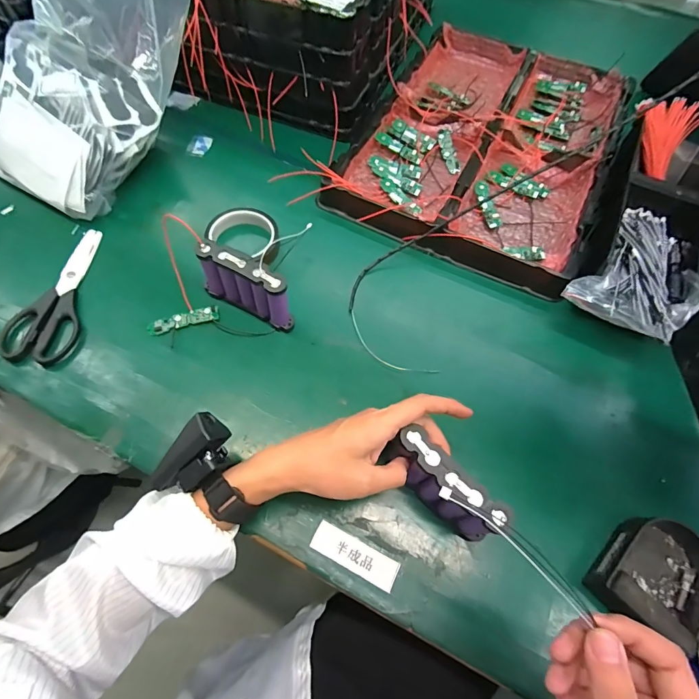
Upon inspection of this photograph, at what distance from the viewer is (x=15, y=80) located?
18.79 inches

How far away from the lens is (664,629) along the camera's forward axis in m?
0.324

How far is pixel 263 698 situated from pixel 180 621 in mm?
1094

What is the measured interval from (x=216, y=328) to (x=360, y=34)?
43.9cm

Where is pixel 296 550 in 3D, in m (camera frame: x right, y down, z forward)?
(-0.049, 0.185, 0.353)

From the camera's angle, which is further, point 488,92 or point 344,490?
point 488,92

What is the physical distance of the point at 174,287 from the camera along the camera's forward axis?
0.465 m

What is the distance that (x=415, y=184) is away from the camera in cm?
58.0

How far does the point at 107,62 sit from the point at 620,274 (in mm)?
758

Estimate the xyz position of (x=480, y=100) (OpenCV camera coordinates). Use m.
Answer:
(0.228, -0.436, 0.707)

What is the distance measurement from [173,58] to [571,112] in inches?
24.81

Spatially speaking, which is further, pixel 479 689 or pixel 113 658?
pixel 479 689

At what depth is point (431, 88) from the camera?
2.310ft

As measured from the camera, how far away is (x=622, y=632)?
224mm

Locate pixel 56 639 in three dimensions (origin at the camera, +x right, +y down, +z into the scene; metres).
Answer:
(-0.200, 0.198, 0.251)

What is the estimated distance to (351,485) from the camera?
307 mm

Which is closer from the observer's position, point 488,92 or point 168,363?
point 168,363

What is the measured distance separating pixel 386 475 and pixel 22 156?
2.013 feet

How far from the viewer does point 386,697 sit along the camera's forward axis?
0.386 metres

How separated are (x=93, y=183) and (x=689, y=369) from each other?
69.3 centimetres

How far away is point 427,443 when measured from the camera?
0.334m

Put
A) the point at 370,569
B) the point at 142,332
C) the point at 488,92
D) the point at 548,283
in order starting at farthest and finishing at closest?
the point at 488,92, the point at 548,283, the point at 142,332, the point at 370,569

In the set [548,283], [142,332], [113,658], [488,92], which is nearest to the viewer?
[113,658]
